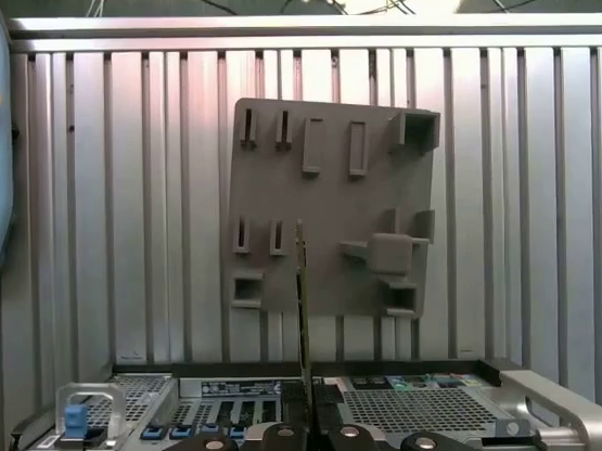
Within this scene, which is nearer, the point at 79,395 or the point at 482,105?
the point at 79,395

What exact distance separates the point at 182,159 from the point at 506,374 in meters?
0.374

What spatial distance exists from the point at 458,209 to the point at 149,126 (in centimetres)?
33.5

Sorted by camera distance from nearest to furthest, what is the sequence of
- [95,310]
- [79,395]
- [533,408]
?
[79,395] < [533,408] < [95,310]

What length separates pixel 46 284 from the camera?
0.430 metres

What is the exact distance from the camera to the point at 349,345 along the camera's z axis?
44.6 centimetres

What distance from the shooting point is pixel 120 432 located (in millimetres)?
291

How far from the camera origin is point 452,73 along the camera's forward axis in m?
0.463

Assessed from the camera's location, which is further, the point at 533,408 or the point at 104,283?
the point at 104,283

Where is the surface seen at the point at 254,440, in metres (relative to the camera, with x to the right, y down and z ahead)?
(-0.012, 0.056, 0.110)

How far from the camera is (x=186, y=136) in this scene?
0.449 metres

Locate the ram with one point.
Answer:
(304, 298)

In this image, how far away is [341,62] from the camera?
45.6cm

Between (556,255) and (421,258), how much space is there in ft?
0.488

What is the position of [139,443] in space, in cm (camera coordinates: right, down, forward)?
(-11.0, 14.9, 28.2)

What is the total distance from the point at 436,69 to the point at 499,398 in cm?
32.8

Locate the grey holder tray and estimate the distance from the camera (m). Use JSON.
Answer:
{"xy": [337, 211], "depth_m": 0.443}

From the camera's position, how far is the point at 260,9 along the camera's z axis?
1.300 m

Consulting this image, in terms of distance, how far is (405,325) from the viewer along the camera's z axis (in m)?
0.451
